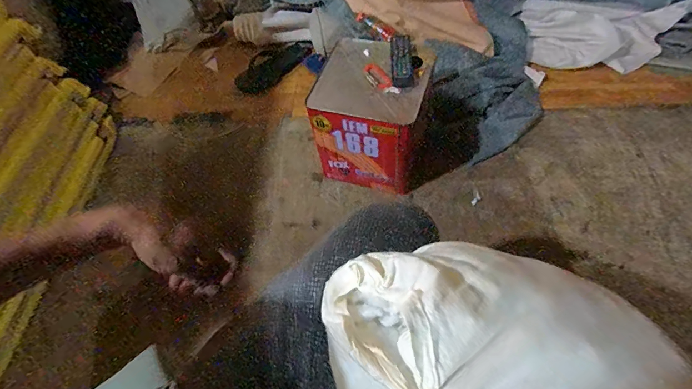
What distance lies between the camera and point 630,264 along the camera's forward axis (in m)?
0.728

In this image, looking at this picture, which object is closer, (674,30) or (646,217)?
(646,217)

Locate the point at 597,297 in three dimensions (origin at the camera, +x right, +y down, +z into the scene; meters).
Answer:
(0.227, 0.093, 0.328)

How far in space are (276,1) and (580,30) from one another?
92.0 cm

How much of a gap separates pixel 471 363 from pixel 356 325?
9.2 centimetres

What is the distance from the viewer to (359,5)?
1.025 metres

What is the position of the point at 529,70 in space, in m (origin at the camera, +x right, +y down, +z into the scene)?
(0.506, -0.342, 1.002)

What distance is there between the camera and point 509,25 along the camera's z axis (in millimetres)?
1074

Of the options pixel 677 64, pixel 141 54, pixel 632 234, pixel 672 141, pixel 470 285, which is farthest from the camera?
pixel 141 54

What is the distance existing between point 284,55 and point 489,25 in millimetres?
623

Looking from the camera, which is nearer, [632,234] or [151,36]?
[632,234]

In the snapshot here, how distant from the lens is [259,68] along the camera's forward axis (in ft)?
3.817

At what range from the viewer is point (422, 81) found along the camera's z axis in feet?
2.443

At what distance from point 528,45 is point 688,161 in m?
0.496

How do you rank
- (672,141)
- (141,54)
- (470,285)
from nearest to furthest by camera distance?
(470,285), (672,141), (141,54)

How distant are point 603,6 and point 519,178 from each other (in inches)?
26.02

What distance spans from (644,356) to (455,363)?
0.559 ft

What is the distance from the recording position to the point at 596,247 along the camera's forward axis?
76.1 centimetres

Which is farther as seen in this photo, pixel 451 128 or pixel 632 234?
pixel 451 128

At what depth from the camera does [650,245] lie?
29.27 inches

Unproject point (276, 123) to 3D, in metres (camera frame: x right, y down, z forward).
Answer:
(-0.207, -0.212, 1.081)

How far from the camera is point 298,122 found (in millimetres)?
1077

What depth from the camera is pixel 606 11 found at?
3.532 ft
